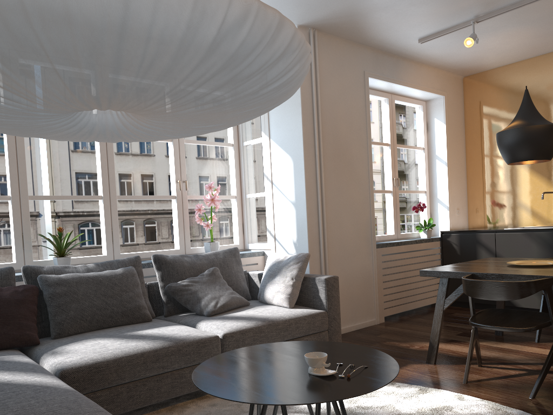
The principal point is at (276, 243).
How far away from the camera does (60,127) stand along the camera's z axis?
173cm

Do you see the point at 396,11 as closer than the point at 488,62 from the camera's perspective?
Yes

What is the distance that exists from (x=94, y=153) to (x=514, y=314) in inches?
2093

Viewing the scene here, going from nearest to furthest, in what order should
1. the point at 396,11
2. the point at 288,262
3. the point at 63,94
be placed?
the point at 63,94 < the point at 288,262 < the point at 396,11

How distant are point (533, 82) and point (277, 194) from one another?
10.8ft

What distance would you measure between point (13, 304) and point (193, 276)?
1.30 meters

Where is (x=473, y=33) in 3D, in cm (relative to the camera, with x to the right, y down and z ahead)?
(173, -184, 419)

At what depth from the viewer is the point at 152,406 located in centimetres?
288

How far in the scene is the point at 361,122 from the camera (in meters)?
4.72

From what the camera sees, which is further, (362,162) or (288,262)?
(362,162)

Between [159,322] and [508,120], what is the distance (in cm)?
468

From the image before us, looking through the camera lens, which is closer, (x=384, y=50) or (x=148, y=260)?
(x=148, y=260)

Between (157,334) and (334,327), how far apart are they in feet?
4.46

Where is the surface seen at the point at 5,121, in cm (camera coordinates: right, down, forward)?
(-88, -40, 155)

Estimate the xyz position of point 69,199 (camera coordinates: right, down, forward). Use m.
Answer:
(-1.67, -0.36, 3.85)

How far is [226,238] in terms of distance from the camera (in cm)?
5330

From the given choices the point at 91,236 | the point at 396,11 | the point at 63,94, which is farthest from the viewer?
the point at 91,236

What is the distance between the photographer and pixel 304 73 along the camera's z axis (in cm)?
165

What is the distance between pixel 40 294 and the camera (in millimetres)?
3090

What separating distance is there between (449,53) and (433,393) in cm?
380

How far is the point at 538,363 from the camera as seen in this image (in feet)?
11.0

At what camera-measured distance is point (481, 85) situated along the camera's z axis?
583 centimetres

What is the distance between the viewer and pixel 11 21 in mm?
1028
